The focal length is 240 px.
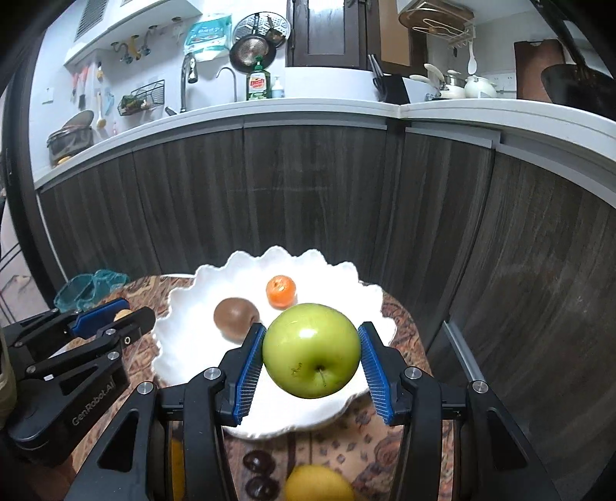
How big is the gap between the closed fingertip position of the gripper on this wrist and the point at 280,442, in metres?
0.16

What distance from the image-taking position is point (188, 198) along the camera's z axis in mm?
654

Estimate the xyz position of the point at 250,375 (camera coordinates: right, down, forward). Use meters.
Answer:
(-0.023, 0.042, 0.081)

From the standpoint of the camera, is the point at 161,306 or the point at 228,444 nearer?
the point at 228,444

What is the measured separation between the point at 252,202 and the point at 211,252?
0.24 meters

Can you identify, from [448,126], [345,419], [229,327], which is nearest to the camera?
[345,419]

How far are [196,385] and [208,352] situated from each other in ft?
0.79

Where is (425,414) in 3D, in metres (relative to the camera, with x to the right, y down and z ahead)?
(0.033, 0.043, 0.053)

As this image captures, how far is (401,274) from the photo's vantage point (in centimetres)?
64.5

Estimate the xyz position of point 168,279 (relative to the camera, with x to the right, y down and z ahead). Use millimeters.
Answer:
(-280, 28, 404)

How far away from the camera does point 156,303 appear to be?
352mm

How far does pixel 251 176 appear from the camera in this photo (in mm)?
631

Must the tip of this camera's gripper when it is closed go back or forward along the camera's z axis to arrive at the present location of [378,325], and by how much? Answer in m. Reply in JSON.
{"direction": "forward", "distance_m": 0.131}

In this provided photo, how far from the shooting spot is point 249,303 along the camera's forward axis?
293mm

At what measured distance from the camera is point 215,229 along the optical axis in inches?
28.28

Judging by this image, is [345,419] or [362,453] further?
[345,419]

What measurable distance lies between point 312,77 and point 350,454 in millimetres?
1286

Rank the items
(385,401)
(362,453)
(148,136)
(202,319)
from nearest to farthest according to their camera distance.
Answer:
(385,401) → (362,453) → (202,319) → (148,136)

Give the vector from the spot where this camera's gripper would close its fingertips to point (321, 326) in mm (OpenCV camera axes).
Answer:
(3, -11, -30)

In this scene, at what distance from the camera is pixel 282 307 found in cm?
34.2

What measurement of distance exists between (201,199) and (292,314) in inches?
26.90

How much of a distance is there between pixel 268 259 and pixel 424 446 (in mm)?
350

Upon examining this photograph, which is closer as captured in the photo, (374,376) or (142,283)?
(374,376)

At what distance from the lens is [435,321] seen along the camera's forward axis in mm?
444

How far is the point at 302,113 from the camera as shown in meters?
0.54

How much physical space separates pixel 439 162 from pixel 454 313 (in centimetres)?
29.6

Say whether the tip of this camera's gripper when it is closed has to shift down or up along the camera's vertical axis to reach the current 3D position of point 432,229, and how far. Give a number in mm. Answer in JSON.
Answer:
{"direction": "up", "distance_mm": 114}
